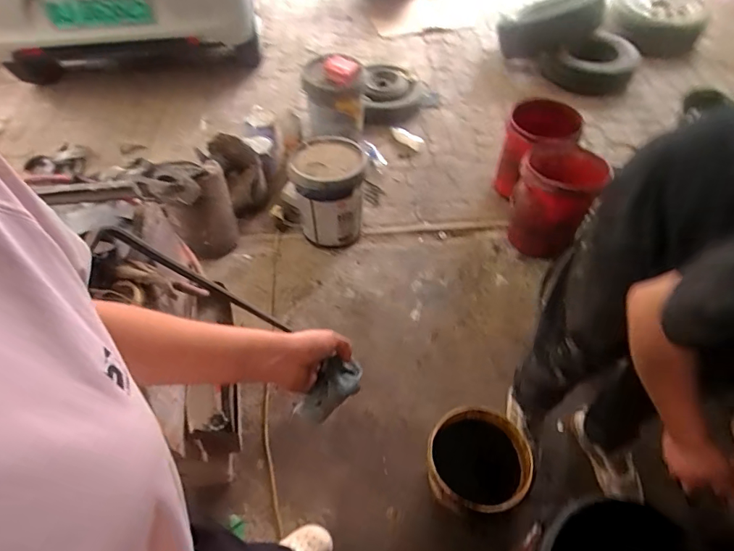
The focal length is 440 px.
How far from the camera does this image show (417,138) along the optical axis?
2174 millimetres

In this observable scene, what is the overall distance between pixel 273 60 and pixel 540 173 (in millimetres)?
1842

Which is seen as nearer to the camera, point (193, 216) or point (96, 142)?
point (193, 216)

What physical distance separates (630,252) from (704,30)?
2.068 metres

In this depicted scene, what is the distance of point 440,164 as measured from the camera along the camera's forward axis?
7.176 feet

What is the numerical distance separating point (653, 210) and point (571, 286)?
20.2 centimetres

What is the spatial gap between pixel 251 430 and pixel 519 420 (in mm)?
835

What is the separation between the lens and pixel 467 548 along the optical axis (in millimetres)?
1213

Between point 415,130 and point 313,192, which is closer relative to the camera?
point 313,192

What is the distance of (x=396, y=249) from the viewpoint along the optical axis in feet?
5.944

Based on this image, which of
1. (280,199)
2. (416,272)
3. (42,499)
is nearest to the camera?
(42,499)

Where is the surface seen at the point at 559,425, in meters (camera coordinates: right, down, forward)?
(0.608, 0.476, 1.383)

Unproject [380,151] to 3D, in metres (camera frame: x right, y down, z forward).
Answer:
(0.065, -0.617, 2.180)

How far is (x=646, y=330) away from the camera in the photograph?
0.608 m

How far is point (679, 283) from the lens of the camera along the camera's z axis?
56.8 cm

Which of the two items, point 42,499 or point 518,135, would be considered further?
point 518,135

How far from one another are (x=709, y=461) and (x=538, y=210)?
1.070 meters

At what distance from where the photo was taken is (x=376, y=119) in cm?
226.5

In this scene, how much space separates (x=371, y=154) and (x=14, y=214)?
197.2 centimetres

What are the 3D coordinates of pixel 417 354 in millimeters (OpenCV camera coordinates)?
(178, 278, 1533)

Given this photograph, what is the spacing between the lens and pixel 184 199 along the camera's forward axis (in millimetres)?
1556

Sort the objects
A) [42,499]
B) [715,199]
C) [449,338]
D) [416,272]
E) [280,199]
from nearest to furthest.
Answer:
[42,499]
[715,199]
[449,338]
[416,272]
[280,199]

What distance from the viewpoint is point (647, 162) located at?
73.0 cm
